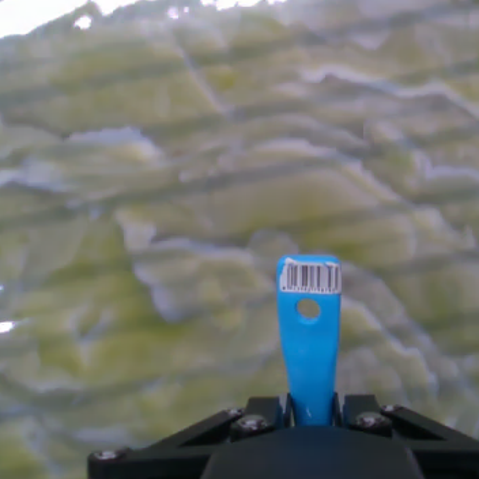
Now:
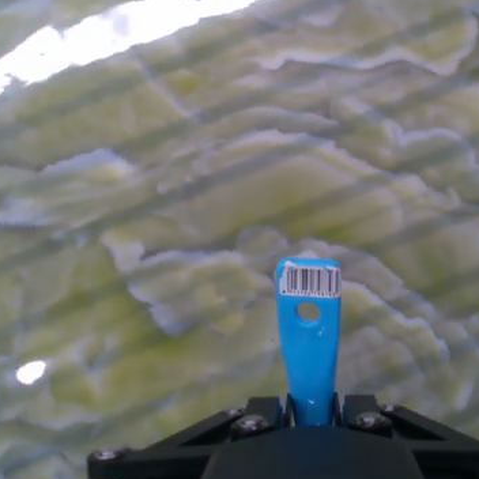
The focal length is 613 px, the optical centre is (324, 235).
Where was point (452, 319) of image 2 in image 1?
[447, 355]
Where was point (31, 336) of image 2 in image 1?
[28, 296]
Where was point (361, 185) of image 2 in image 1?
[380, 209]
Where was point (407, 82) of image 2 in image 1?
[443, 117]
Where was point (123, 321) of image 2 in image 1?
[122, 298]
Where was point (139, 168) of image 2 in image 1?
[165, 153]
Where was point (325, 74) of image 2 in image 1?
[365, 93]
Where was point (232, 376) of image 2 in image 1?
[220, 373]
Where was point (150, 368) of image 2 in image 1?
[140, 351]
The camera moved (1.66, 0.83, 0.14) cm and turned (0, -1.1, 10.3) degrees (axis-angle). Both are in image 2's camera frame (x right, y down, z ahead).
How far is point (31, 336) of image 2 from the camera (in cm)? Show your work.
Match in image 1: (28, 296)
Lens distortion: small
Without the rotation = (28, 296) rotated by (0, 1.1, -10.3) degrees = (58, 346)
Shift in x = 58 - 31 = 27 px
Pixels from centre = 58 - 324 = -266 px
Depth = (focal length × move right - pixels from centre × move ahead) / shift = (613 × 1.66 - (-266) × 0.14) / 27 = (1017.58 - (-37.24)) / 27 = 1054.82 / 27 = 39.1 cm
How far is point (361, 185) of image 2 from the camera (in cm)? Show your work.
Match in image 1: (380, 209)
Lens distortion: small
Without the rotation = (380, 209) rotated by (0, 1.1, -10.3) degrees = (386, 198)
Shift in x = 386 - 361 = 25 px
Pixels from centre = 386 - 324 = 62 px
Depth = (focal length × move right - pixels from centre × move ahead) / shift = (613 × 1.66 - 62 × 0.14) / 25 = (1017.58 - 8.68) / 25 = 1008.9 / 25 = 40.4 cm
